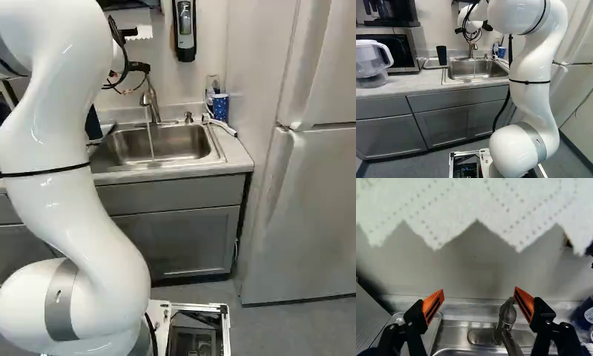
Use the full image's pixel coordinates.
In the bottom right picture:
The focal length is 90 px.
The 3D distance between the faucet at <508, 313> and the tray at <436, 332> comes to 0.30m.
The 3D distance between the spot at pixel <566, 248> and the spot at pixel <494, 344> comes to 0.39m.
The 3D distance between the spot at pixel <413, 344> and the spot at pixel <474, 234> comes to 0.23m.
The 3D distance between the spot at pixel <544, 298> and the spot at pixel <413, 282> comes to 0.54m.
